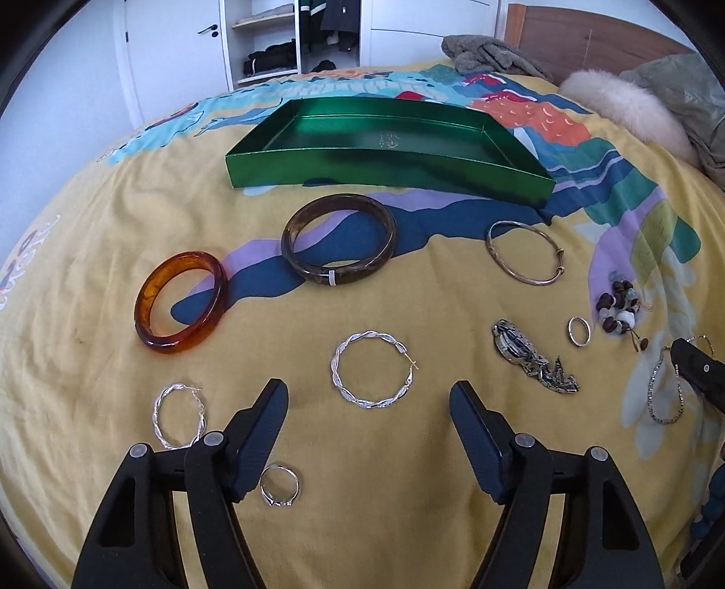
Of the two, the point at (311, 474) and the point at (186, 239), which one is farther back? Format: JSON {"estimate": "point at (186, 239)"}
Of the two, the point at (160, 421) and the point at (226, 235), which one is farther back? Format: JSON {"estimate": "point at (226, 235)"}
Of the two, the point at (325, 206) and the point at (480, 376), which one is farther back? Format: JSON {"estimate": "point at (325, 206)"}
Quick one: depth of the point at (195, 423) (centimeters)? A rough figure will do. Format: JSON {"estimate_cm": 12}
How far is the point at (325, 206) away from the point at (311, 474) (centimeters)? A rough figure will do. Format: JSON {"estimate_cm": 17}
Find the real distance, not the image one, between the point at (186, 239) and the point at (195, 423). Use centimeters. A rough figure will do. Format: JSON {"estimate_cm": 15}
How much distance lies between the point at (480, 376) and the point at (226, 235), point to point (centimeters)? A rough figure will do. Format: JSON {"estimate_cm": 20}
